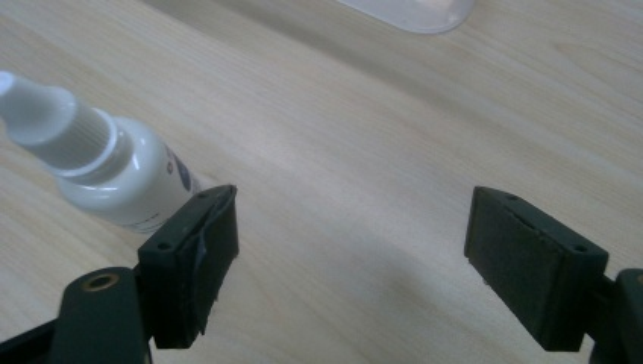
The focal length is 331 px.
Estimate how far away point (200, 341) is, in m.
0.12
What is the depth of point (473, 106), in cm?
16.2
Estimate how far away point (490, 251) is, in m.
0.09
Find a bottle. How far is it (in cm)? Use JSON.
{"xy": [106, 170], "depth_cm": 8.5}
